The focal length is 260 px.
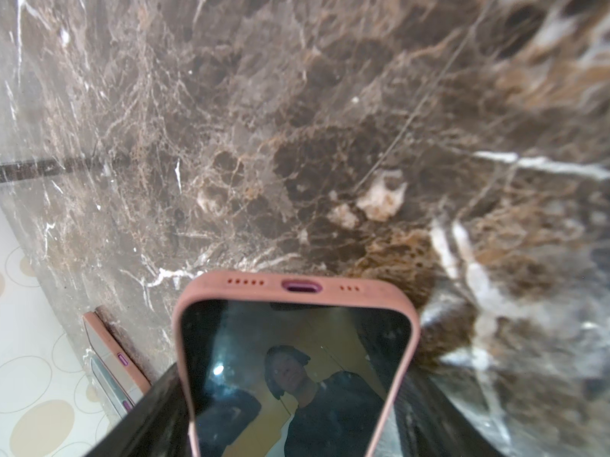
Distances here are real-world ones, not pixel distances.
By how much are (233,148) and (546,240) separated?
106mm

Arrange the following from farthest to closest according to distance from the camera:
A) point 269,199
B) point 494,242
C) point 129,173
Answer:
point 129,173 → point 269,199 → point 494,242

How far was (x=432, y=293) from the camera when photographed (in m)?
0.08

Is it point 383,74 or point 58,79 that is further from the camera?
point 58,79

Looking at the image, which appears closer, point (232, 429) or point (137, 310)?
point (232, 429)

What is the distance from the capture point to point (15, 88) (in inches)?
9.56

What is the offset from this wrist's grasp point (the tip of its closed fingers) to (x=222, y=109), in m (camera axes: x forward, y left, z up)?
(0.012, 0.030, 0.097)

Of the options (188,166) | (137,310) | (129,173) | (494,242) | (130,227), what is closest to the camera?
(494,242)

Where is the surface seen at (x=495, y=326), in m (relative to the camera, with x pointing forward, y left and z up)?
(0.076, -0.055, -0.026)

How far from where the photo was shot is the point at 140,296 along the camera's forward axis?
225mm

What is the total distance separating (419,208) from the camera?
0.08 metres

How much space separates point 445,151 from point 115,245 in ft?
0.85

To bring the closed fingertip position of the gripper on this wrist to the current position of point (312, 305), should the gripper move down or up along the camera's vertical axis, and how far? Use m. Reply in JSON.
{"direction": "up", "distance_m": 0.030}

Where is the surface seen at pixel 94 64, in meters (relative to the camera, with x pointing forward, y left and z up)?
(0.150, 0.130, 0.095)

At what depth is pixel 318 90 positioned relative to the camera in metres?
0.08

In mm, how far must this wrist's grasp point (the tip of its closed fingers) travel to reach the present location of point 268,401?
12

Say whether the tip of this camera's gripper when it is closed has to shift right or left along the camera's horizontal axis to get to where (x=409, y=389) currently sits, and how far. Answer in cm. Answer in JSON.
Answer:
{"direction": "right", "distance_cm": 3.8}

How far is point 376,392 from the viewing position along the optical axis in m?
0.09

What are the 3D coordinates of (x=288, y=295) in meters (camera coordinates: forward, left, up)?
(0.070, 0.005, -0.017)

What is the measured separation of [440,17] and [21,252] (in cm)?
89.9

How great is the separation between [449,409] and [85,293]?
43.4 cm

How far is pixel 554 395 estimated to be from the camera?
2.91 inches

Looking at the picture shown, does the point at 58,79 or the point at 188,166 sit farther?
the point at 58,79

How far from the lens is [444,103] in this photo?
66 mm

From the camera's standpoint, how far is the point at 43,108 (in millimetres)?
218

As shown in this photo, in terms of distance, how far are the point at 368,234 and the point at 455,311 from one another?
1.33 inches

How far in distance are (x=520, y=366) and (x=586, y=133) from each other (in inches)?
2.33
